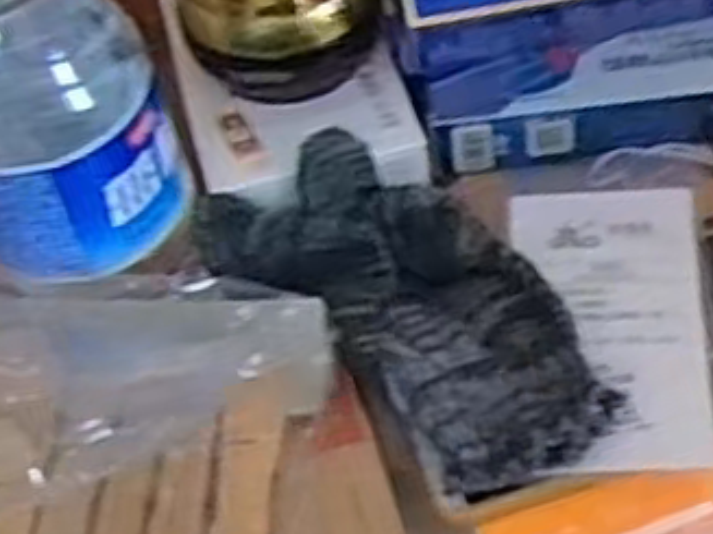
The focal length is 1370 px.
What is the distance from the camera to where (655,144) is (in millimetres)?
465

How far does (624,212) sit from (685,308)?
4.3 centimetres

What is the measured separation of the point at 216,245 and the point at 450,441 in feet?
0.322

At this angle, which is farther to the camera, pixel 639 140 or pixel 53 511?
pixel 639 140

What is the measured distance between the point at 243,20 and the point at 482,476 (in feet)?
0.549

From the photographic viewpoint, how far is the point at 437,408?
389 millimetres

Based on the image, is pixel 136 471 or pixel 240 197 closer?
pixel 136 471

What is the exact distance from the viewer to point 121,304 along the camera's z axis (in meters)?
0.397

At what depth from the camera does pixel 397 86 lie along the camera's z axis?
0.466 meters

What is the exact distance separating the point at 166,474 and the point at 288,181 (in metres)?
0.118

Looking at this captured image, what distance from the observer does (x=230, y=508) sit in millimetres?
368

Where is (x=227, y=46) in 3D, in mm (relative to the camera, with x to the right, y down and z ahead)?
(-41, -71, 451)

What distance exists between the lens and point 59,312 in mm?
398

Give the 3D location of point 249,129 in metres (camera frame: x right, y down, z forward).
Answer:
(-0.035, -0.046, 0.461)

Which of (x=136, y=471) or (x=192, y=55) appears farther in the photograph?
(x=192, y=55)

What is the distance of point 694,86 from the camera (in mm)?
452

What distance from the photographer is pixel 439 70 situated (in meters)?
0.460

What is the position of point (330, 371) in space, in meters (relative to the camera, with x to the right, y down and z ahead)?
(-0.007, 0.030, 0.393)

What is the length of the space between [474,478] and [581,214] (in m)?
0.108

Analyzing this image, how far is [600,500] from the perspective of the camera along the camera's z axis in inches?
16.30

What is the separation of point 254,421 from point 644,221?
147 mm
